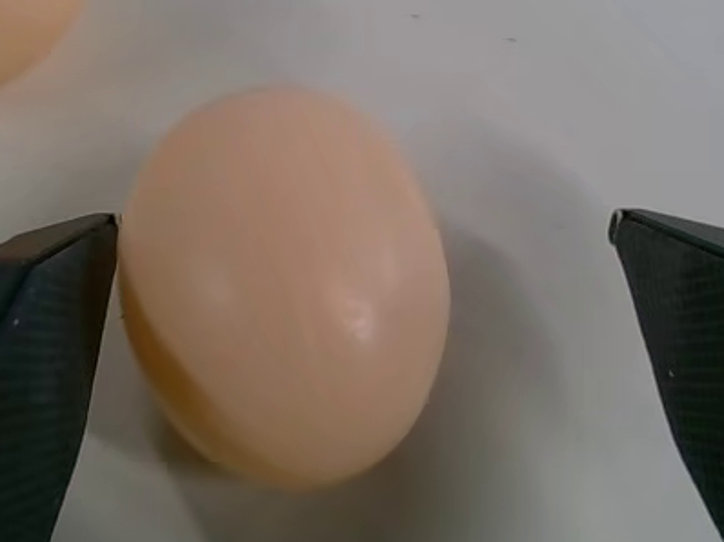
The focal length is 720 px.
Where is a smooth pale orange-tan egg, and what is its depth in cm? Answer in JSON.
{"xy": [288, 291], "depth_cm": 7.6}
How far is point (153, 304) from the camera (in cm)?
8.1
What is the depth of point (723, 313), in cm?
7.5
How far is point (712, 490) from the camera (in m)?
0.08
